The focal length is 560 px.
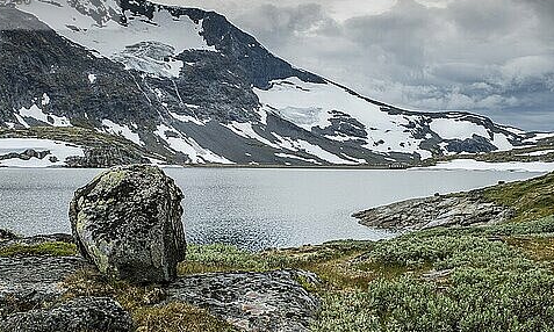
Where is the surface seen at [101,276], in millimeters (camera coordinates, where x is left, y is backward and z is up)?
(6486, -20900, -4105)

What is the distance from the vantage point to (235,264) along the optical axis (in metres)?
30.1

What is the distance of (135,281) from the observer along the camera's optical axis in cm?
2072

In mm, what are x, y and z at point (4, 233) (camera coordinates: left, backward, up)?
(22172, -46054, -5517)

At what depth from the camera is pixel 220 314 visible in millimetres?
17737

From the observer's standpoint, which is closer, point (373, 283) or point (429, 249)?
point (373, 283)

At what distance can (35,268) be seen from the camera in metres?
22.9

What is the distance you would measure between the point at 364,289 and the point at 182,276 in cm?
747

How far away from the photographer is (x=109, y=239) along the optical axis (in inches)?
819

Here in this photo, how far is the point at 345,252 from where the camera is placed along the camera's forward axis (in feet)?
124

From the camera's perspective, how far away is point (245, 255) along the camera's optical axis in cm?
3358

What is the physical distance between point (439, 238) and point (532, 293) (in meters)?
15.0

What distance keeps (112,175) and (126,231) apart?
2819 millimetres

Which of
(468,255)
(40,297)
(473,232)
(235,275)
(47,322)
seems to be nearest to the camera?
(47,322)

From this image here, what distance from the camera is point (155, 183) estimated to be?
22148 mm

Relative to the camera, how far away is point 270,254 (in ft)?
125

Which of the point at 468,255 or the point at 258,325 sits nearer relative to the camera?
the point at 258,325

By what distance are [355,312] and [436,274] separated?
7.96m

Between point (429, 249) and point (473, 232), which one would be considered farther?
point (473, 232)

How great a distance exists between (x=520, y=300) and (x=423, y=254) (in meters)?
10.7

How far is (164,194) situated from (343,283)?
888cm

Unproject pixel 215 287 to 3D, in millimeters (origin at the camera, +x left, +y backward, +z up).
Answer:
(2266, -20718, -4480)

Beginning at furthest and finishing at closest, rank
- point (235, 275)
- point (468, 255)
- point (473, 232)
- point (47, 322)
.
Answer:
point (473, 232)
point (468, 255)
point (235, 275)
point (47, 322)
